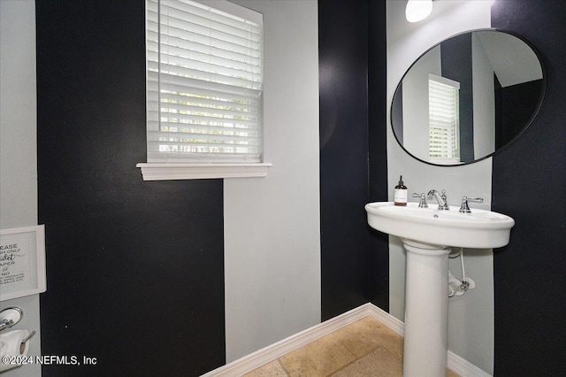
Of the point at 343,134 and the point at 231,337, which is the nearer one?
the point at 231,337

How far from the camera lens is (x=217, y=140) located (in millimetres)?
1193

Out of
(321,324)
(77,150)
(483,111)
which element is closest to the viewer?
(77,150)

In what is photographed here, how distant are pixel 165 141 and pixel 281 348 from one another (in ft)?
4.46

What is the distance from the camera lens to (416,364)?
1098 millimetres

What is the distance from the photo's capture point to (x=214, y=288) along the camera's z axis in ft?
3.95

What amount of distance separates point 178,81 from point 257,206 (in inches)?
29.1

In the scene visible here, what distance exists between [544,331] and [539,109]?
3.16ft

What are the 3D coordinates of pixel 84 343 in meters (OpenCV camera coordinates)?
(-0.82, 0.64, 0.95)

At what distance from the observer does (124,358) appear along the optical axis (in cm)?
102

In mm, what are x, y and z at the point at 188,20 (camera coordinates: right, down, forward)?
(-454, -807, 1105)

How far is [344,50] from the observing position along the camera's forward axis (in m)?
1.63

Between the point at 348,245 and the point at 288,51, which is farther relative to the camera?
the point at 348,245

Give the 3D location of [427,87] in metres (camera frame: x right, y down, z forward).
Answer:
(0.89, -0.62, 1.42)

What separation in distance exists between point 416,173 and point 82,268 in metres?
1.81

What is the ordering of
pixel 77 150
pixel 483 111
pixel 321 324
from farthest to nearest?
pixel 321 324 > pixel 483 111 > pixel 77 150

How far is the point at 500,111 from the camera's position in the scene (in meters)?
1.12

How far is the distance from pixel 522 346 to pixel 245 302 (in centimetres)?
133

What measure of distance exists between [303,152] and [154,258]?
100cm

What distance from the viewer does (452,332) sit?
1.33 m

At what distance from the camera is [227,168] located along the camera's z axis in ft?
3.86

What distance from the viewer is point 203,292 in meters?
1.18
